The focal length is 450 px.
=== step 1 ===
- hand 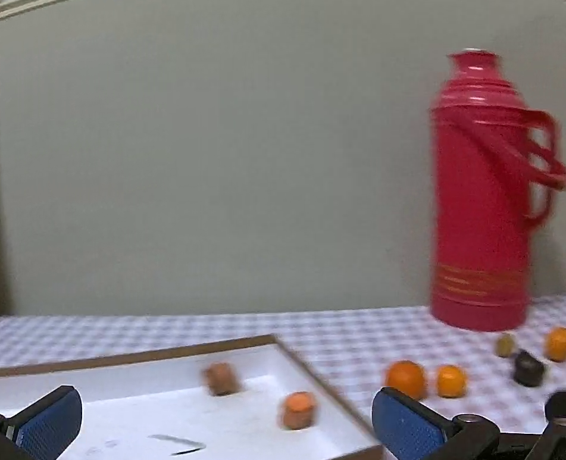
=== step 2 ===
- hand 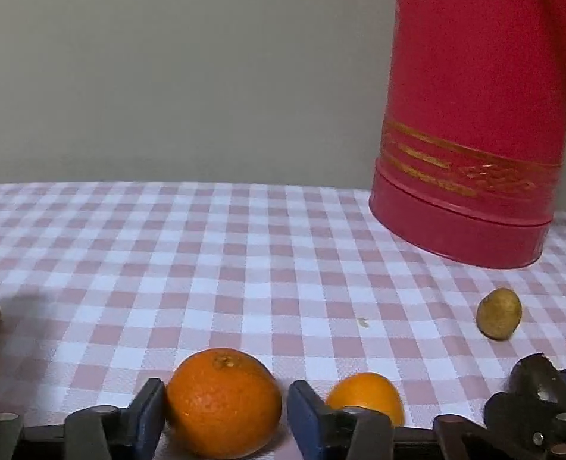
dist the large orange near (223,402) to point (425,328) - 0.131m
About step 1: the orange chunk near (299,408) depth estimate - 0.335m
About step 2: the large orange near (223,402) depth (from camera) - 0.136m
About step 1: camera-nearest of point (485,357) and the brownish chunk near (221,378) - the brownish chunk near (221,378)
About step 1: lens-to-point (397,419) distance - 0.119m
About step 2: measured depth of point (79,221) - 0.307m
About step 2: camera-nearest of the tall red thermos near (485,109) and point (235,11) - the tall red thermos near (485,109)
